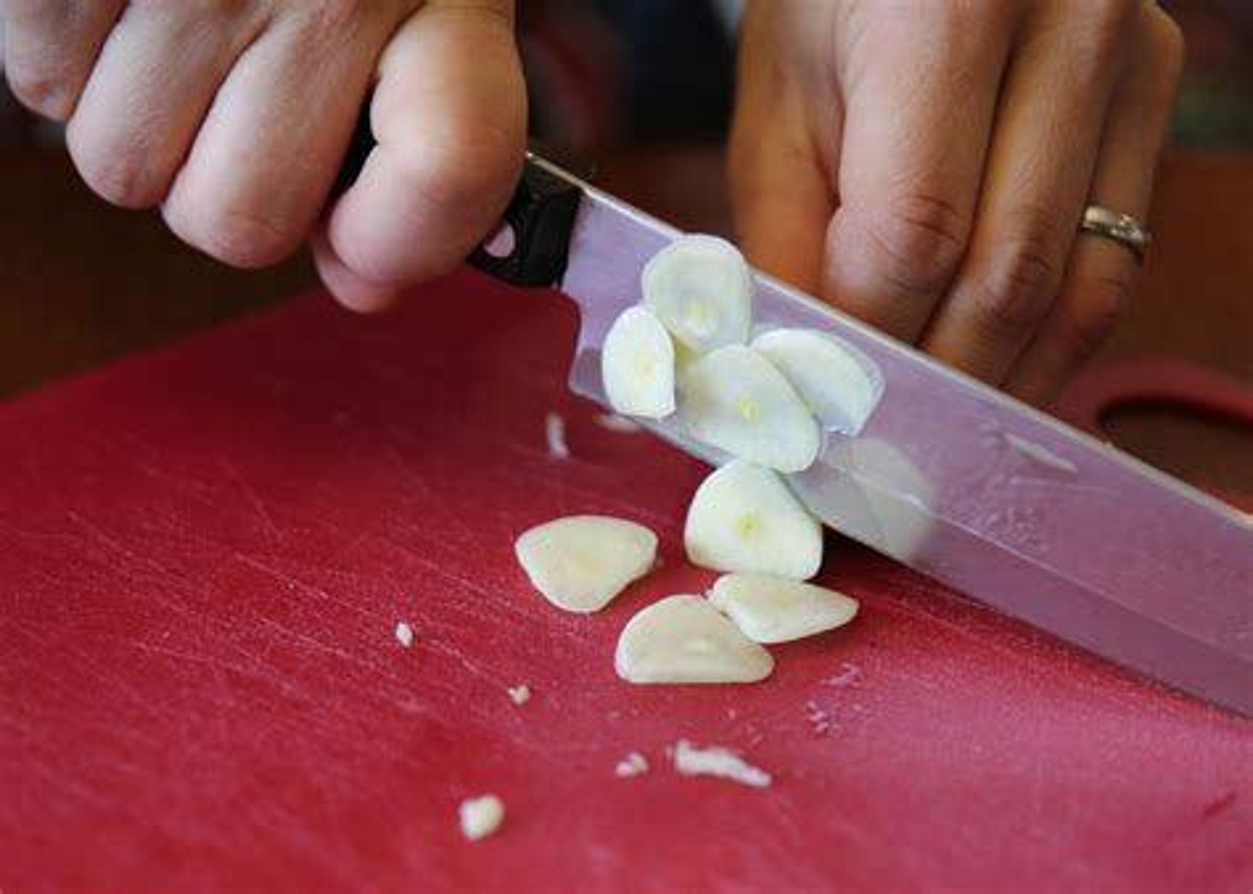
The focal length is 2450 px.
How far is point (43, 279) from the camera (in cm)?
44.1
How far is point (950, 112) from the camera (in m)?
0.349
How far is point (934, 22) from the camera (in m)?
0.353
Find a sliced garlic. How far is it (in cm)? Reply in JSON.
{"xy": [688, 646], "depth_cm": 33.3}
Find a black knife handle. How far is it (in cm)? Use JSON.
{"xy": [522, 223], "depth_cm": 34.7}
